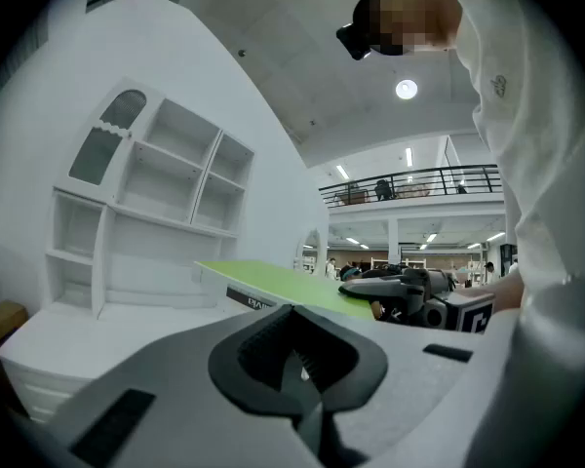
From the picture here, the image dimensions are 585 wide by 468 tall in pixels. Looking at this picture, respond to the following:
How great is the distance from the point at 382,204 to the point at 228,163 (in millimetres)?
3635

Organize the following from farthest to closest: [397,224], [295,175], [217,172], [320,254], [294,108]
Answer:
[294,108]
[397,224]
[320,254]
[295,175]
[217,172]

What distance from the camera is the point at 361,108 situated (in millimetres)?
3243

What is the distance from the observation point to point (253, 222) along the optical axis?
1.229 metres

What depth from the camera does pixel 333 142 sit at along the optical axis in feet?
14.134

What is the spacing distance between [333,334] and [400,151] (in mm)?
5981

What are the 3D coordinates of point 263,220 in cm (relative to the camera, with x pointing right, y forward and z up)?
(-26.2, 132.0, 12.1)

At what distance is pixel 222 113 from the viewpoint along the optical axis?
0.970 m

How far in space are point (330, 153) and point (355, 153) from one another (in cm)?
89.2

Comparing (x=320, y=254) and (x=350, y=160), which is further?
(x=350, y=160)

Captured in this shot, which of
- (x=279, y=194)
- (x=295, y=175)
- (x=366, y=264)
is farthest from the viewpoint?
(x=366, y=264)

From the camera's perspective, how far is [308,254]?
1.874 m

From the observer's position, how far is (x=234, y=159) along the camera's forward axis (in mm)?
1040

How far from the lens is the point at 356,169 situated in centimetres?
526.8

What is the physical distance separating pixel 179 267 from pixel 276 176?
3.845ft

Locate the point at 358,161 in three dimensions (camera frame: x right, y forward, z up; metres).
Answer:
(2.411, 4.835, 2.684)

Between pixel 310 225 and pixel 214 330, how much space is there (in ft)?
6.176

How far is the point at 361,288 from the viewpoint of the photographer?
18.0 centimetres

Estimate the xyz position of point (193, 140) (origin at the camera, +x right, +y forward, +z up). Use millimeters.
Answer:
(-698, 826, 662)

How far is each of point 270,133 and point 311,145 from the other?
13.247ft

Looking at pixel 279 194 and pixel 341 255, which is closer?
pixel 279 194

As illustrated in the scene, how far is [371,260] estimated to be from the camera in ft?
21.736

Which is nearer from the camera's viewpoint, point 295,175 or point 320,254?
point 295,175
